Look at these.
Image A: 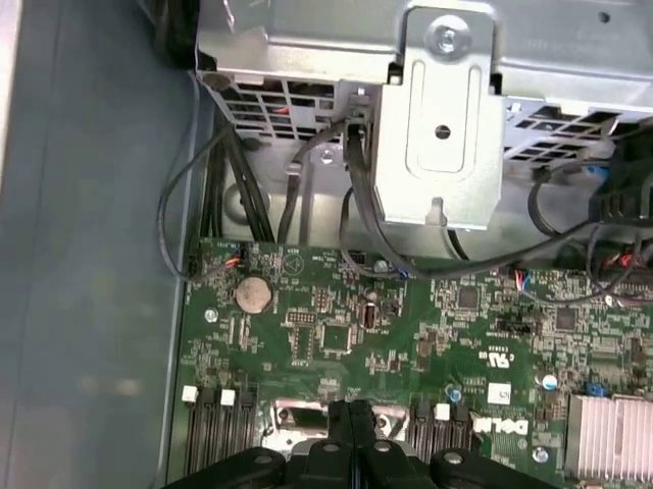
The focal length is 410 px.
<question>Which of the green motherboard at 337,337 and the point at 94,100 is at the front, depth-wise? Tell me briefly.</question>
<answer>The closer one is the point at 94,100.</answer>
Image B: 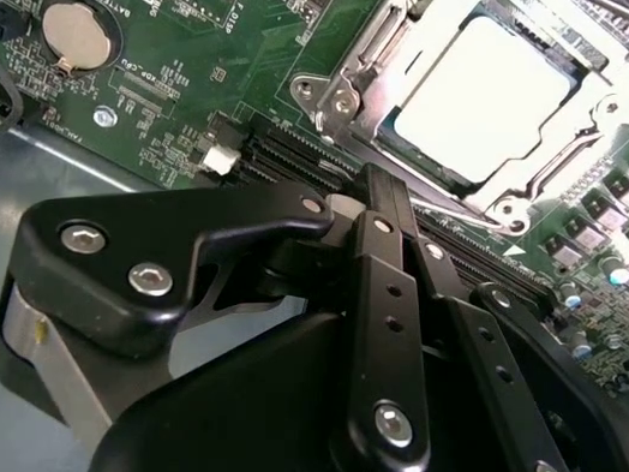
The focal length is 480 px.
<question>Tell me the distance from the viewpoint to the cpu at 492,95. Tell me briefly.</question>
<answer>Maybe 14.1 cm.</answer>
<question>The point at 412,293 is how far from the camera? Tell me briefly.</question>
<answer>The depth is 9.4 cm.</answer>
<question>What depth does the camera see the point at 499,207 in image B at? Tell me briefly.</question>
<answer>Its depth is about 16.5 cm.</answer>
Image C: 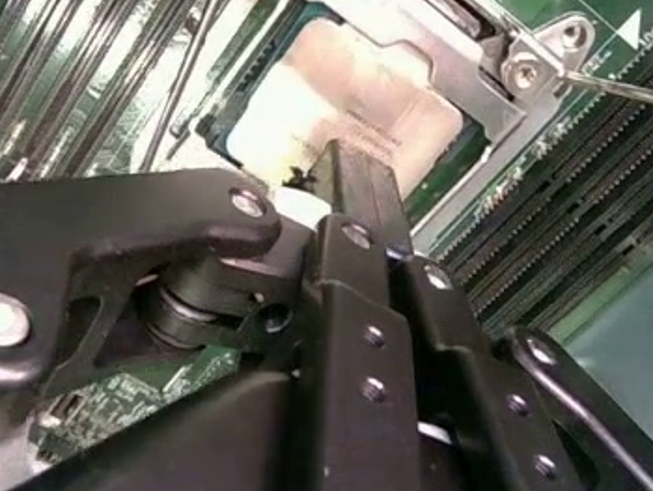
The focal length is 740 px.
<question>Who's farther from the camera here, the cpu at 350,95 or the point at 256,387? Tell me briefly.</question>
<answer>I think the cpu at 350,95.</answer>
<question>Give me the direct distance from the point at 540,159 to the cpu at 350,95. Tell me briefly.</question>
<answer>It comes to 5.1 cm.</answer>
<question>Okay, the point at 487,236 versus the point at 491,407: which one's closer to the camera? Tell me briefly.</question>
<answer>The point at 491,407 is closest.</answer>
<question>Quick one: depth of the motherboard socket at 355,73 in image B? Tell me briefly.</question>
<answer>14.4 cm from the camera.</answer>
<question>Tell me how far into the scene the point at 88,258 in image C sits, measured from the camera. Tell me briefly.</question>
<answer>8.5 cm or so.</answer>
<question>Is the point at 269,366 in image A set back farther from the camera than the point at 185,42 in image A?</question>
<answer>Yep.</answer>
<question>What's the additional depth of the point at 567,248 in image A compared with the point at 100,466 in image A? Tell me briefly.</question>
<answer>8.8 cm.</answer>
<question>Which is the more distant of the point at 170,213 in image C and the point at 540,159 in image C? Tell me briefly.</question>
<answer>The point at 540,159 in image C is deeper.</answer>
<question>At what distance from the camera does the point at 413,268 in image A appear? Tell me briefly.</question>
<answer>Roughly 20.3 cm.</answer>
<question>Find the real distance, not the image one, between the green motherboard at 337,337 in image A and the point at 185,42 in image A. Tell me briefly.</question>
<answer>~16.4 cm</answer>
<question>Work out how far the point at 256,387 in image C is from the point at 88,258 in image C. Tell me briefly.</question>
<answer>Close to 2.5 cm.</answer>
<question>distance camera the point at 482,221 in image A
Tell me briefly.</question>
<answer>Close to 15.3 cm.</answer>
